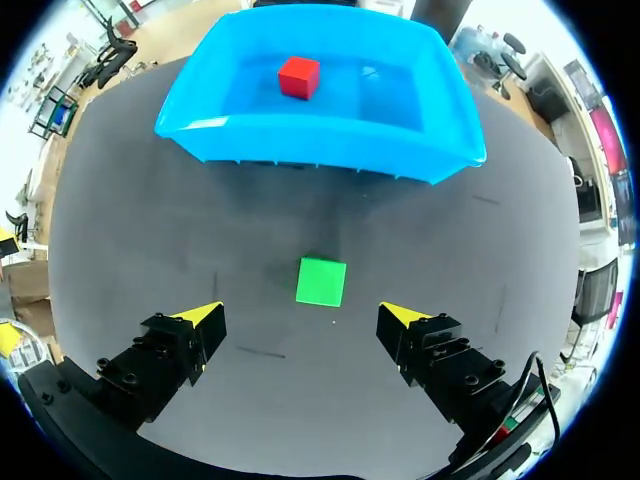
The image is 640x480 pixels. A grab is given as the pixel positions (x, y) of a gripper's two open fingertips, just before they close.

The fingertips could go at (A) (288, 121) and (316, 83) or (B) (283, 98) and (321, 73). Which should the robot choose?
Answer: B

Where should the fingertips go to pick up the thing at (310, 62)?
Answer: [[276, 77], [325, 90]]

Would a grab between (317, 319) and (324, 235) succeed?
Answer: Yes

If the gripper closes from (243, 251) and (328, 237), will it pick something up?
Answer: No

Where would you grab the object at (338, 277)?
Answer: [[285, 274], [354, 282]]

